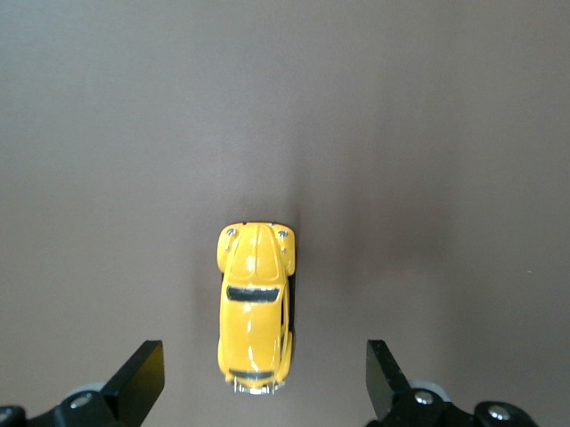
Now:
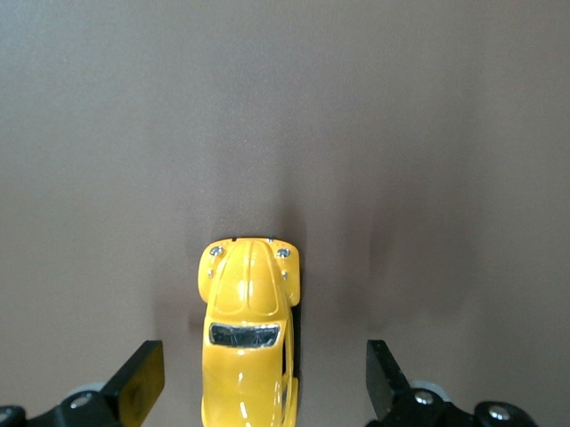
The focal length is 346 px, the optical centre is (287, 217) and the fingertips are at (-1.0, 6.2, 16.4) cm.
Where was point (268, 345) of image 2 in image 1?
[271, 301]
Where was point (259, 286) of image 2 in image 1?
[264, 258]
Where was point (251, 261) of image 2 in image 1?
[258, 240]
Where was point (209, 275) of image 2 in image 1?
[226, 250]
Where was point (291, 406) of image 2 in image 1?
[287, 351]
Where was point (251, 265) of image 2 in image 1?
[258, 243]
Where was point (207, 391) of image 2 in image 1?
[224, 338]
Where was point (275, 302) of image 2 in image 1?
[276, 270]
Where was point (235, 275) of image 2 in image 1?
[246, 250]
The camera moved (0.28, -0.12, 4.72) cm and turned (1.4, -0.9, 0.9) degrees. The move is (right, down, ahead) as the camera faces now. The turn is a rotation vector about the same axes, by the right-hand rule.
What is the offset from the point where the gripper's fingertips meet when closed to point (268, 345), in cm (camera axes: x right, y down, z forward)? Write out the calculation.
In image 1: (271, 301)
Lens distortion: small
With the camera's turn undone = (271, 301) rotated by (-1.4, 0.9, -0.9) degrees = (278, 310)
Parallax in y = 310 − 345 = -35 px
Pixels from centre = 310 − 217 = 93 px
Depth = (focal length × move down − pixels from centre × move ahead) / parallax = (346 × (-0.12) − 93 × 4.72) / (-35) = (-41.52 − 438.96) / (-35) = -480.48 / (-35) = 13.7 cm
Right of the camera = (x − centre x) × depth / focal length = (268 − 287) × 13.7 / 346 = -0.8 cm
Down from the camera = (y − centre y) × depth / focal length = (345 − 217) × 13.7 / 346 = 5.1 cm
From the fingertips = (right, down, depth) − fingertips = (-0.8, 5.1, 13.7) − (-1.0, 6.2, 16.4) = (0.2, -1.1, -2.7) cm
Between the fingers? maybe
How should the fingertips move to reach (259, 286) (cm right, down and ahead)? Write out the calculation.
In image 1: (264, 258)
Lens distortion: small
With the camera's turn undone = (264, 258) rotated by (-1.4, 0.9, -0.9) degrees = (270, 267)
Parallax in y = 267 − 286 = -19 px
Pixels from centre = 267 − 217 = 50 px
Depth = (focal length × move down − pixels from centre × move ahead) / parallax = (346 × (-0.12) − 50 × 4.72) / (-19) = (-41.52 − 236) / (-19) = -277.52 / (-19) = 14.6 cm
Right of the camera = (x − centre x) × depth / focal length = (259 − 287) × 14.6 / 346 = -1.2 cm
Down from the camera = (y − centre y) × depth / focal length = (286 − 217) × 14.6 / 346 = 2.9 cm
From the fingertips = (right, down, depth) − fingertips = (-1.2, 2.9, 14.6) − (-1.0, 6.2, 16.4) = (-0.2, -3.3, -1.8) cm
Between the fingers? no
